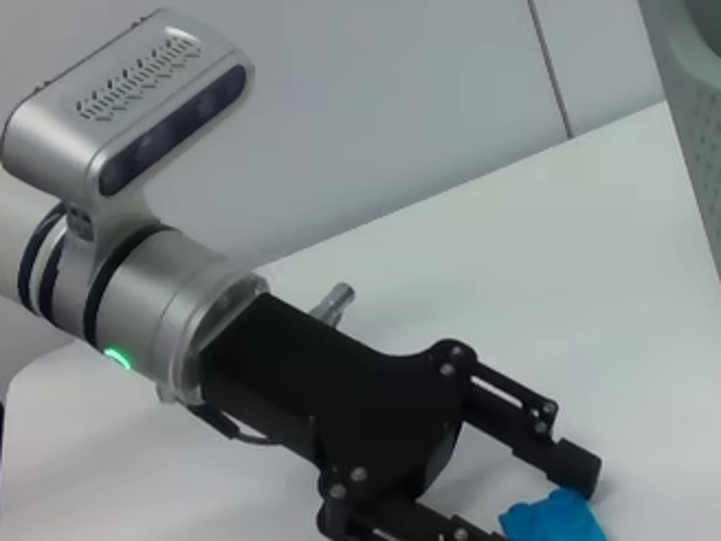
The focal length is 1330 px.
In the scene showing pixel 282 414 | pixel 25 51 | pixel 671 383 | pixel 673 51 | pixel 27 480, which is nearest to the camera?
pixel 673 51

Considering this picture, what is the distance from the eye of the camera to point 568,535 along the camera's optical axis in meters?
0.476

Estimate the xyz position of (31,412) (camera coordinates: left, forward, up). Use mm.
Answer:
(184, 770, -80)

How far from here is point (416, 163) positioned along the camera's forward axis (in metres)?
0.857

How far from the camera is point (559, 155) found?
0.842m

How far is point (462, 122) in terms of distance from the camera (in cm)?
85.3

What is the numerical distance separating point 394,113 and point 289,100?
68mm

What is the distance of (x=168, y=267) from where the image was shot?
1.655ft

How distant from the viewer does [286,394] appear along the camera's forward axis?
485 mm

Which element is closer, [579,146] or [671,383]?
[671,383]

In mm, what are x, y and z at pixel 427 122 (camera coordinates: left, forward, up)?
(-43, 849, 95)

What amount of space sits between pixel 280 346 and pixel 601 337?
0.185 metres

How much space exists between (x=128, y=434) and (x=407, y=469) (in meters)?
0.270

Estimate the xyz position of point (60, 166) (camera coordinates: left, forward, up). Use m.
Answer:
(0.103, 0.466, 0.036)

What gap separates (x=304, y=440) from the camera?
0.484m

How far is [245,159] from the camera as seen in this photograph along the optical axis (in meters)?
0.837

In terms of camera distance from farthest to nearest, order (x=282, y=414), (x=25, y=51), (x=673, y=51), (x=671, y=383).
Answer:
(x=25, y=51) → (x=671, y=383) → (x=282, y=414) → (x=673, y=51)

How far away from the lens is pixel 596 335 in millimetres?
621

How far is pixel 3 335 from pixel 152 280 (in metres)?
0.380

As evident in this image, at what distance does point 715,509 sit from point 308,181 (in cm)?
42.9

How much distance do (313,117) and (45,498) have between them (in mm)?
293

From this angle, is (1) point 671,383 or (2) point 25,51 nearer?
(1) point 671,383

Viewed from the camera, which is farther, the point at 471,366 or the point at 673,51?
the point at 471,366
